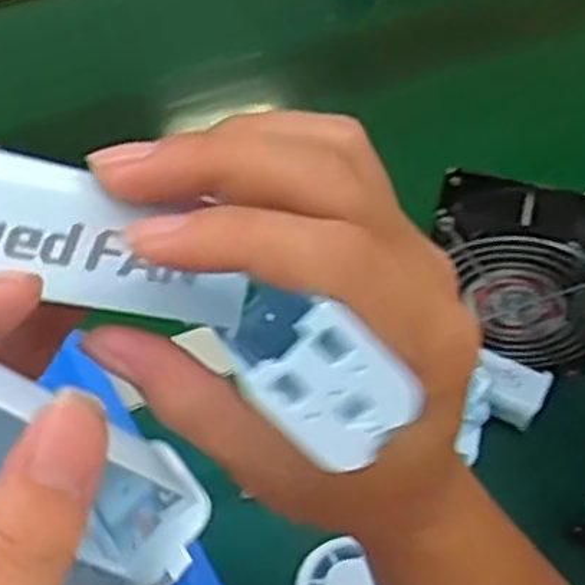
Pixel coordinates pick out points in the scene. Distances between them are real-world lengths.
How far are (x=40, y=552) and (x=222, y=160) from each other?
9.4 centimetres

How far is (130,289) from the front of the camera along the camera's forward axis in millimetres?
213

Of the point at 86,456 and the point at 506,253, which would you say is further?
the point at 506,253

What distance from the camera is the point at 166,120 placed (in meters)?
1.157

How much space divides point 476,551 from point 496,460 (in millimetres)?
264

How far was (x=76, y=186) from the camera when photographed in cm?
20.7

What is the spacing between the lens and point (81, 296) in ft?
0.684

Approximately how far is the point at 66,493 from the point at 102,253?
0.060 metres

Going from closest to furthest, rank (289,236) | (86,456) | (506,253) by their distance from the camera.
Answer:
(86,456) < (289,236) < (506,253)

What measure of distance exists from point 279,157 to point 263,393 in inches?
2.24

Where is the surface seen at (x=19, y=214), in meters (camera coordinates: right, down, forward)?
(-0.060, -0.017, 0.201)

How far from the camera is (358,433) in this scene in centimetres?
19.1

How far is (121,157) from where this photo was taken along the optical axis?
206 millimetres

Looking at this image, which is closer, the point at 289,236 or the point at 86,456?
the point at 86,456

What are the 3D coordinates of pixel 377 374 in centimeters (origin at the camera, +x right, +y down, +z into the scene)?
(1.8, 1.8, 19.0)

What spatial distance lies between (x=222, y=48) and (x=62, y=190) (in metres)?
0.889

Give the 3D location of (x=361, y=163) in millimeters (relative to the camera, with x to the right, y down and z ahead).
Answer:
(17, -31, 231)

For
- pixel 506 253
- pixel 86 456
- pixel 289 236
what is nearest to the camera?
pixel 86 456

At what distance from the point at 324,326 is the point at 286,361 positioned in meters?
0.010

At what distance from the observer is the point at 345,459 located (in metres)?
0.192

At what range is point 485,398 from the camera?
540 mm

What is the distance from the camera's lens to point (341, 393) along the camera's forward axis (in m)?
0.189
